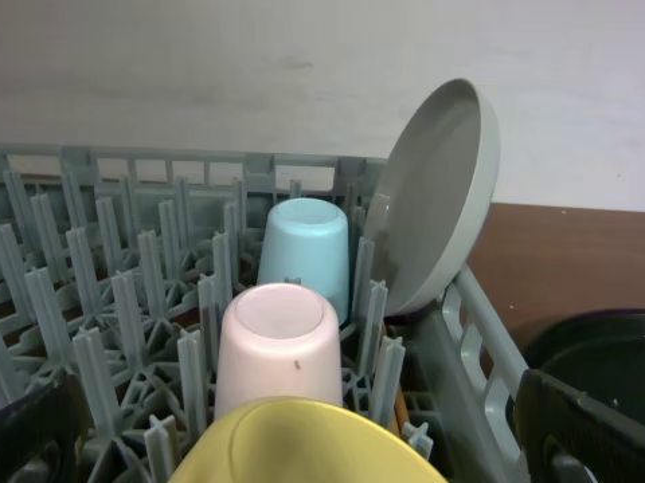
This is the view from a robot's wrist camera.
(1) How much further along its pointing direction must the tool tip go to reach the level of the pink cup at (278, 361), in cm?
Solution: 8.1 centimeters
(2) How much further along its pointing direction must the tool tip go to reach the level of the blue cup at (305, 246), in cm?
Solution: 19.2 centimeters
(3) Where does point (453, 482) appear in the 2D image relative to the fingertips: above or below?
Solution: below
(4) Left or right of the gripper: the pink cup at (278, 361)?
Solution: left
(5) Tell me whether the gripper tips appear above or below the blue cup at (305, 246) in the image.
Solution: below
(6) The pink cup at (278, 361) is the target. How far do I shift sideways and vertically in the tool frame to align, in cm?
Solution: 1.1 centimeters left; 6.2 centimeters down
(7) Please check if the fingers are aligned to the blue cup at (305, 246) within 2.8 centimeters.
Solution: no
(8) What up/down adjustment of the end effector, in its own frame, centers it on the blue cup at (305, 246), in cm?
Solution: 6.0 centimeters down
